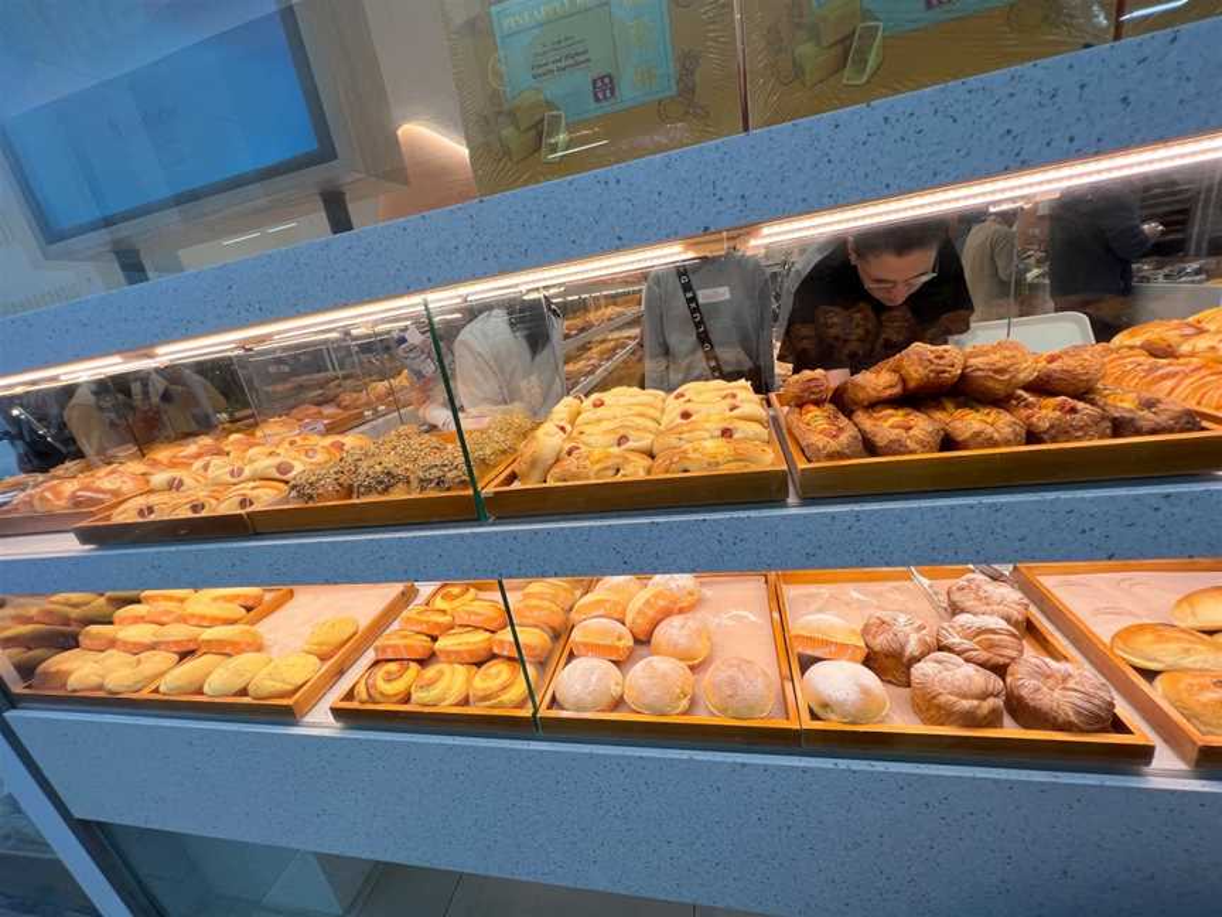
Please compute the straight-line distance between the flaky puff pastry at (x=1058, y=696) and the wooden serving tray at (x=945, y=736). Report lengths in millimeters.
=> 109 mm or so.
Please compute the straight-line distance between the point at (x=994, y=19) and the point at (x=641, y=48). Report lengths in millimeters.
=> 261 mm or so.
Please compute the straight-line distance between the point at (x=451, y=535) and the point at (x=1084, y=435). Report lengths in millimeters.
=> 582 mm or so.
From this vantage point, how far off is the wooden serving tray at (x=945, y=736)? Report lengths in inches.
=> 23.0 in.
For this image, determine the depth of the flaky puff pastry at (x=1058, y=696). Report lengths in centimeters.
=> Close to 57.2 cm.
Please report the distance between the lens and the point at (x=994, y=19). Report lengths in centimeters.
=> Around 44.0 cm.
